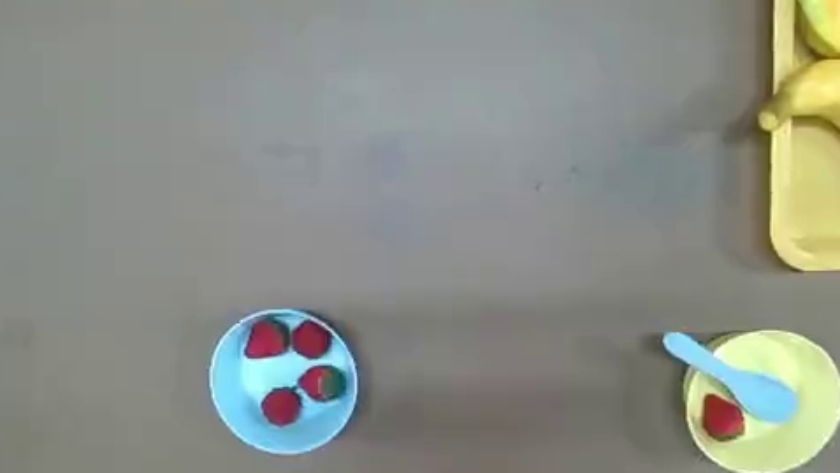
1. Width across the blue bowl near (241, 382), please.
12.1 cm
